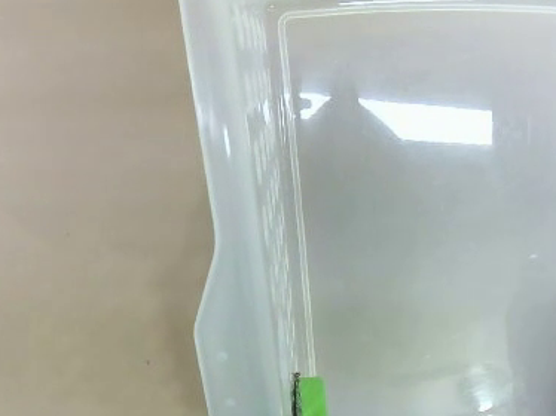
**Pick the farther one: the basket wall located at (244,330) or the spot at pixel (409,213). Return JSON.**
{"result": "spot at pixel (409,213)"}

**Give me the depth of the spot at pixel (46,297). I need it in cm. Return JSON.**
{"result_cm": 18}

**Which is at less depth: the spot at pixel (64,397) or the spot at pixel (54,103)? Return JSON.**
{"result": "spot at pixel (54,103)"}

